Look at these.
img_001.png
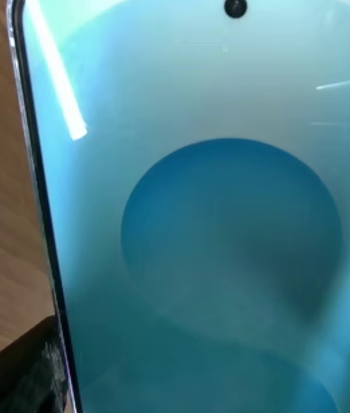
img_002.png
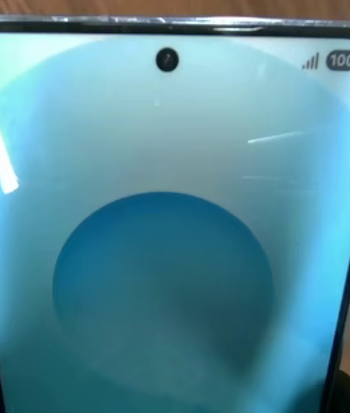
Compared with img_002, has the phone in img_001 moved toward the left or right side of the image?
right
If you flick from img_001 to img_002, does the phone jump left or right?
left
